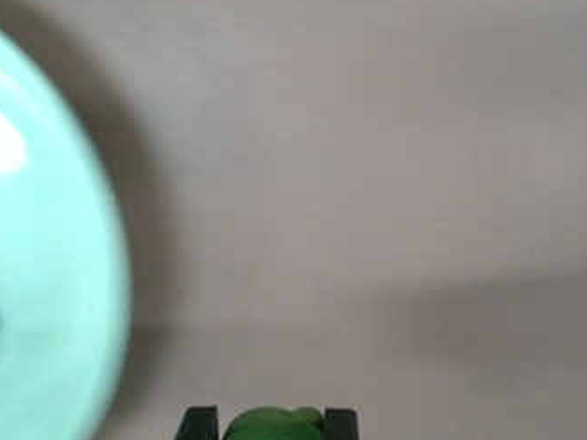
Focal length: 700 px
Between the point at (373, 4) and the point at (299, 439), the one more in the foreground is the point at (299, 439).
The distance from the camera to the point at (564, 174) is 21.7cm.
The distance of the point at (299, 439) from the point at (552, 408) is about 12.0cm.
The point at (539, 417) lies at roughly 23.5cm from the camera.
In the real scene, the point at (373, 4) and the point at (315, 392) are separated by 13.3cm, point to point.
